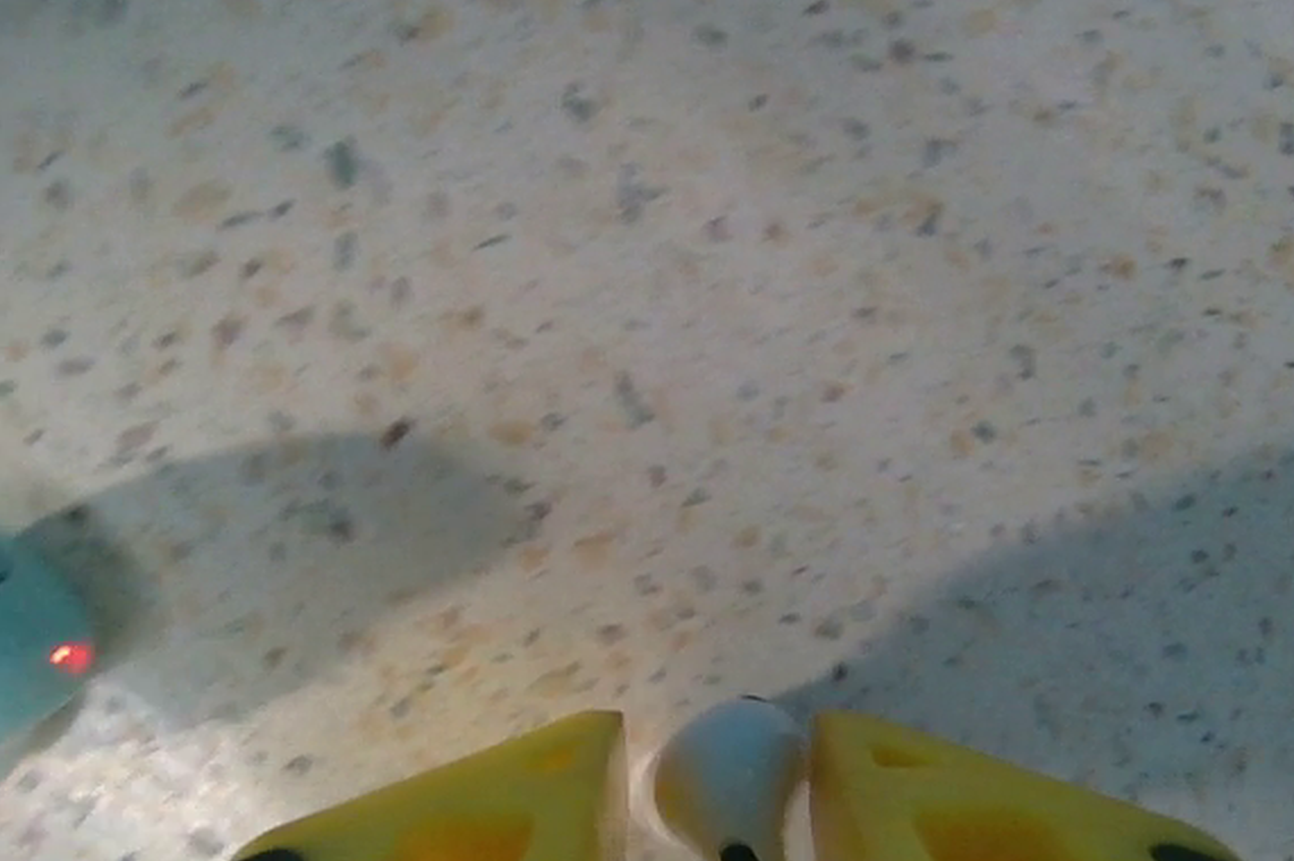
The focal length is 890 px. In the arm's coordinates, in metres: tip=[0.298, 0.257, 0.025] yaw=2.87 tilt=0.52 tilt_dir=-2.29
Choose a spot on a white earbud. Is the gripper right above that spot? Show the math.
White earbud: at (730, 778)
Going straight down, the gripper lands at: (700, 730)
Error right in the picture ≈ 0.002 m
Error up in the picture ≈ -0.005 m
Picture right, in the arm's axes = (cos(yaw), sin(yaw)) = (cos(2.87), sin(2.87)) = (-0.963, 0.268)
Picture up, in the arm's axes = (-sin(yaw), cos(yaw)) = (-0.268, -0.963)
Move = error right * picture right + error up * picture up = 0.002 * (-0.963, 0.268) + (-0.005) * (-0.268, -0.963) = (-0.001, 0.005) m
Target = tip + move = (0.298, 0.257) + (-0.001, 0.005) = (0.297, 0.262) m
Distance to move = sqrt((-0.001)^2 + 0.005^2) = 0.005 m
Lined up (within 0.02 m)? 0.005 < 0.02, so yes
